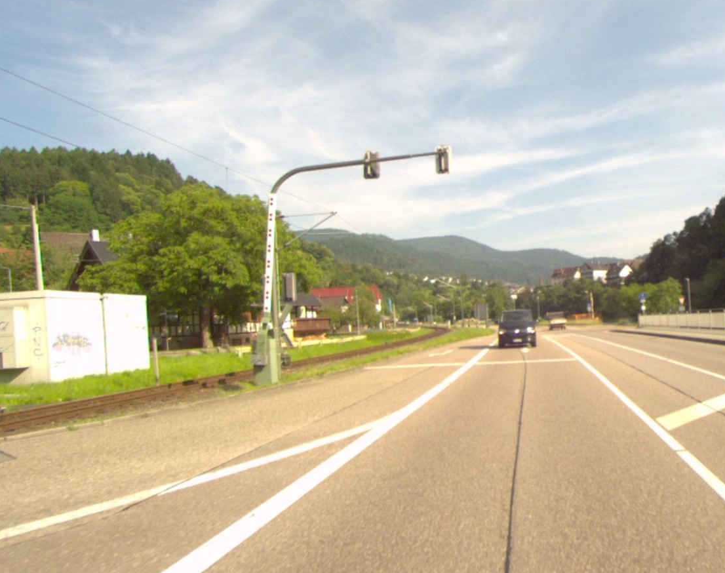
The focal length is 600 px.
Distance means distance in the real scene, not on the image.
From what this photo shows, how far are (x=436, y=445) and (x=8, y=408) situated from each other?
14095 millimetres

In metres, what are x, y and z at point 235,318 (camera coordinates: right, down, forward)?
(-9.11, 2.77, 52.98)

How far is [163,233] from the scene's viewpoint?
158 ft

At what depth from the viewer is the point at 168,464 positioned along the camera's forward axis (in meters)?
8.30

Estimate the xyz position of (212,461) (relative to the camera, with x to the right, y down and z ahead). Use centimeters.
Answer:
(-169, 220, 818)

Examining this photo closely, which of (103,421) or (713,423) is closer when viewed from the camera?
(713,423)

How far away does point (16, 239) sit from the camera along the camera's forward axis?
280ft

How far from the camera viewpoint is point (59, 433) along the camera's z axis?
41.2 feet

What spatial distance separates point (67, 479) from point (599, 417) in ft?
22.7

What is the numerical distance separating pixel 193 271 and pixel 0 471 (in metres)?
35.1

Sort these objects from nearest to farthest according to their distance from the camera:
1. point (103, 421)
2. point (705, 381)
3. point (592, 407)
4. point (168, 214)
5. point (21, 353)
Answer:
1. point (592, 407)
2. point (705, 381)
3. point (103, 421)
4. point (21, 353)
5. point (168, 214)

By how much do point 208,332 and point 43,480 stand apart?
4236 centimetres

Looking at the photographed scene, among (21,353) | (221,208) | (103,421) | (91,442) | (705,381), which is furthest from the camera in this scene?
(221,208)

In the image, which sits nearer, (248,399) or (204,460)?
(204,460)

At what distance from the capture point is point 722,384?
35.7 ft

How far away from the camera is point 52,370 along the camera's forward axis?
2269 centimetres

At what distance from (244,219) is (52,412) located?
32245mm

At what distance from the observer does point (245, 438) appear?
31.9 feet

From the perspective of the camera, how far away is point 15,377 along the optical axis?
75.1 feet

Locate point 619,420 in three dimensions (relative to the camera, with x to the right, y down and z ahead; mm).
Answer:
(3885, 2028, 8273)

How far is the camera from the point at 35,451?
1024cm

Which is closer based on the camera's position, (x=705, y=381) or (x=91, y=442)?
(x=91, y=442)

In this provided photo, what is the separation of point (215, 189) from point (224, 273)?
782cm
